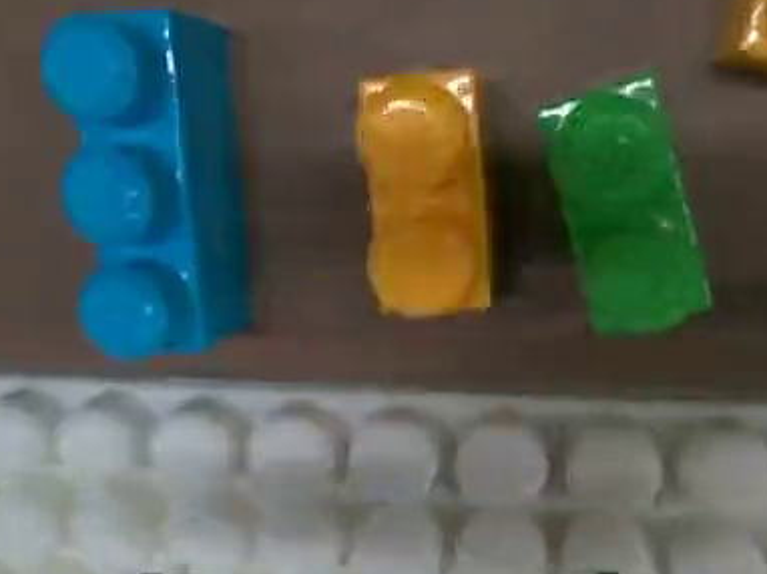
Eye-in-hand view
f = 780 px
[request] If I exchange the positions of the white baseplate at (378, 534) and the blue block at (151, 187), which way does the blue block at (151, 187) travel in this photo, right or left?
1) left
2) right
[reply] 2
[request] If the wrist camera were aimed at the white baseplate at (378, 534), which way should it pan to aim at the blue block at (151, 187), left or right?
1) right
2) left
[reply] 2
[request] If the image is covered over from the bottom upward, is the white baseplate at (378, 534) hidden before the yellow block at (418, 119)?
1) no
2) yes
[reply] 2
